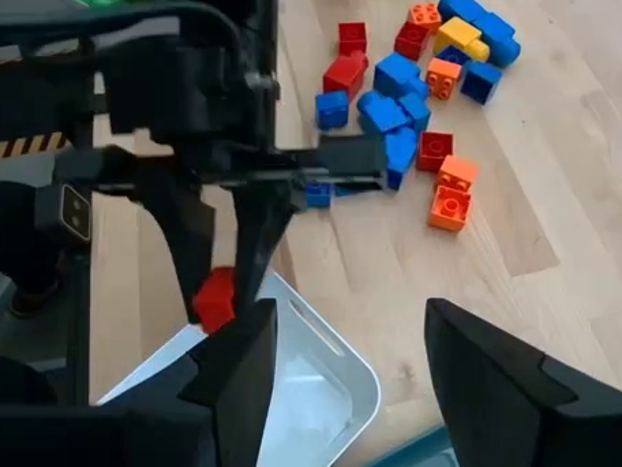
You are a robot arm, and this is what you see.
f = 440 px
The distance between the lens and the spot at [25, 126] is 158.5 cm.
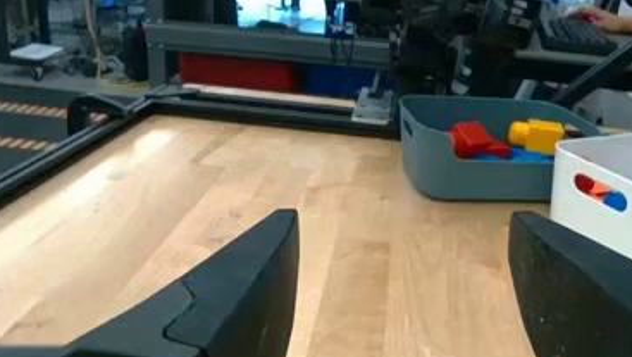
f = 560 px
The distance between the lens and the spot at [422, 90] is 72.9 cm.
